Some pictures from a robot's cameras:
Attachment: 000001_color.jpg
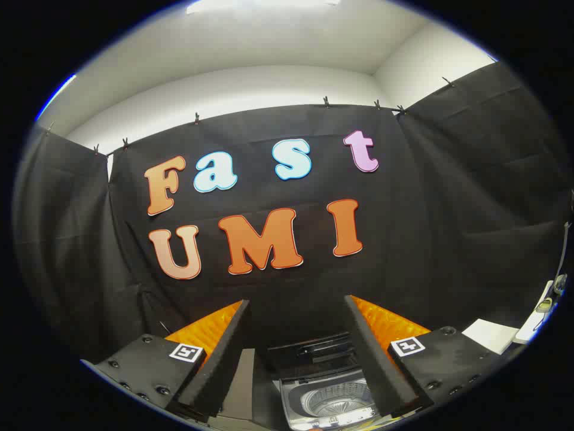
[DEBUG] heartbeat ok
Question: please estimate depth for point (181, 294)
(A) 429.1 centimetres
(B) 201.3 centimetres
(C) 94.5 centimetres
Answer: C

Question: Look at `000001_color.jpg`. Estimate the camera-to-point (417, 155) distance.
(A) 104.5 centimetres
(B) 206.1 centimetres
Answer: A

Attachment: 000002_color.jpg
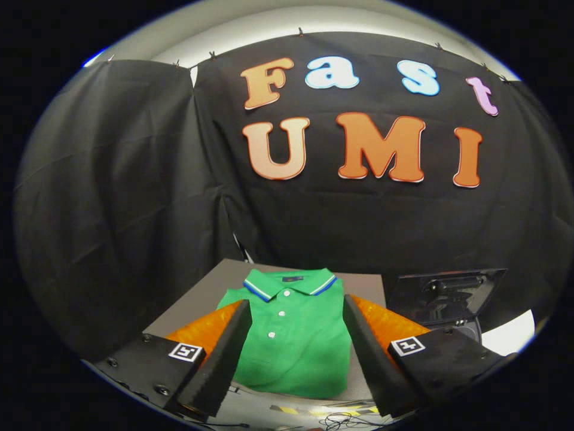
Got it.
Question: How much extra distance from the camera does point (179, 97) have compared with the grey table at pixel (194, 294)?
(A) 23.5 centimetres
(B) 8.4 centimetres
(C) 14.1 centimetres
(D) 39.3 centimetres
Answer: D

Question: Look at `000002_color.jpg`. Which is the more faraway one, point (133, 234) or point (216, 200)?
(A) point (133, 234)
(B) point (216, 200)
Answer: B

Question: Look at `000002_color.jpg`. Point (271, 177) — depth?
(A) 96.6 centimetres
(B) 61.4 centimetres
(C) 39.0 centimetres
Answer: A

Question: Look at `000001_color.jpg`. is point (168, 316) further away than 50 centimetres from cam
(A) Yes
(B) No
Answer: A

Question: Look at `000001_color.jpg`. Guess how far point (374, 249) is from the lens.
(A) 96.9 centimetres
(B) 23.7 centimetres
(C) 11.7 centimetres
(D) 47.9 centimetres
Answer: A

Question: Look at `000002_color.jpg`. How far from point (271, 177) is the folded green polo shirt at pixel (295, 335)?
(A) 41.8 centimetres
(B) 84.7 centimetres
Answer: B

